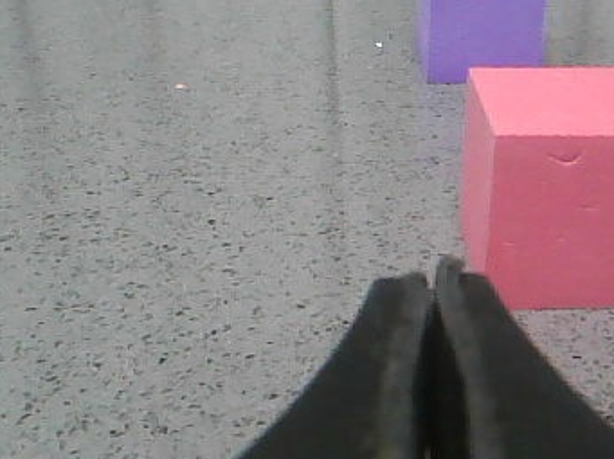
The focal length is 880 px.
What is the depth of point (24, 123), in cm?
39.9
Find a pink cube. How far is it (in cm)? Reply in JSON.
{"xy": [577, 152], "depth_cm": 25.4}
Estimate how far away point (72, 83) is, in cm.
45.0
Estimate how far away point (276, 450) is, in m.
0.075
